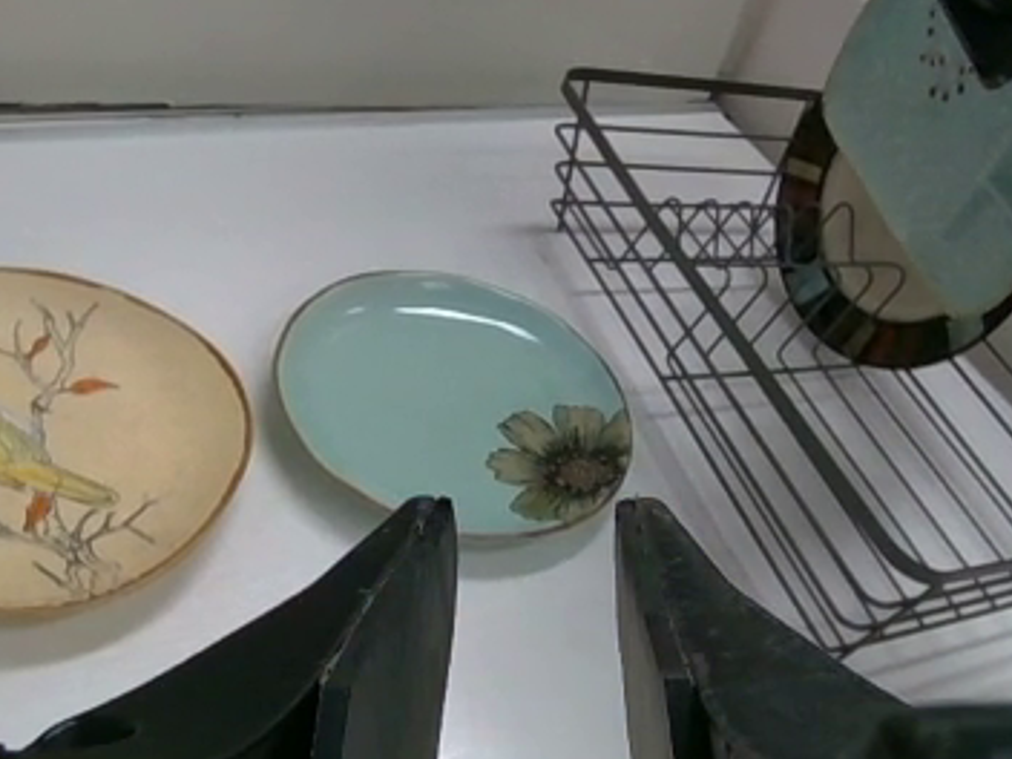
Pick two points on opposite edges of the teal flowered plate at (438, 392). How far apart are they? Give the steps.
Real size ≈ 19.6 cm
Edges: (280, 336), (627, 468)
Size in pixels = √((627 - 280)² + (468 - 336)²) = 371 px
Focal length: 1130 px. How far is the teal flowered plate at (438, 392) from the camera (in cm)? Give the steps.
Depth = focal length × real size / size in pixels = 1130 × 19.6 / 371 = 59.7 cm
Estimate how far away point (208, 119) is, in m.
0.74
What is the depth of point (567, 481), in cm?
59.7
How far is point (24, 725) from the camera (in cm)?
42.0
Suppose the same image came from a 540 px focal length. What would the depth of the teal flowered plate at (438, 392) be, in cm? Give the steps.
Depth = focal length × real size / size in pixels = 540 × 19.6 / 371 = 28.5 cm
